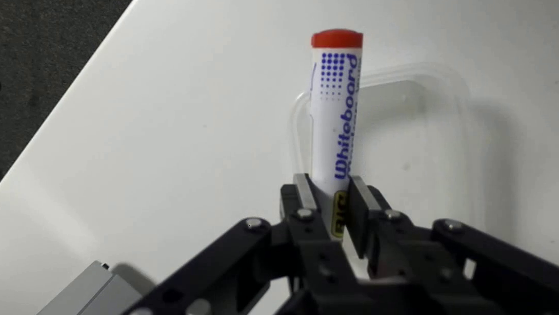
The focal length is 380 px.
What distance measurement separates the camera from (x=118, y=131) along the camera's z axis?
0.319 metres

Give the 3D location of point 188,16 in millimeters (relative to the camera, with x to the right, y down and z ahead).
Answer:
(-69, -107, 282)

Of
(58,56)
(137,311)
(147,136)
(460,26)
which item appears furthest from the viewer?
(58,56)

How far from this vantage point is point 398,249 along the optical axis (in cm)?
11.0

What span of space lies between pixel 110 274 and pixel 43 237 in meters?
0.086

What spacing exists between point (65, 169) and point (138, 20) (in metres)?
0.153

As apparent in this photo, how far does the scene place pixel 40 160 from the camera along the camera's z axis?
33.8cm

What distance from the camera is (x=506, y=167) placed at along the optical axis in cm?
29.2

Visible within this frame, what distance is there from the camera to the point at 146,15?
0.286 meters

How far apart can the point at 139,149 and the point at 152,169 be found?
2.1 cm

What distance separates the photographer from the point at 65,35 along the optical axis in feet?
4.069

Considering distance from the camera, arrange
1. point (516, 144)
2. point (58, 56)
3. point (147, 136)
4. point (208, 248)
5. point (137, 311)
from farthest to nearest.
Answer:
point (58, 56) → point (147, 136) → point (516, 144) → point (208, 248) → point (137, 311)

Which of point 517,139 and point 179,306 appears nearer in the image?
point 179,306

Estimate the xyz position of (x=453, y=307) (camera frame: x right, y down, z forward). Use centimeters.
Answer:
(3.7, 3.2, 8.3)

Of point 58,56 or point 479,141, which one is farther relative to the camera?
point 58,56

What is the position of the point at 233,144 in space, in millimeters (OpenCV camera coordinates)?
(-39, -11, 311)

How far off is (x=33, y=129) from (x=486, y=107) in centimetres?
151.9

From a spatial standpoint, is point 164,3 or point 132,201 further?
point 132,201

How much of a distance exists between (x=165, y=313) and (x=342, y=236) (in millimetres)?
100

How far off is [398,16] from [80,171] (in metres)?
0.295

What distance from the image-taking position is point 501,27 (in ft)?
0.859

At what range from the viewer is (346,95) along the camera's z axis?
14.9 centimetres

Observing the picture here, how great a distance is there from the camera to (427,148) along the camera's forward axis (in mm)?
293
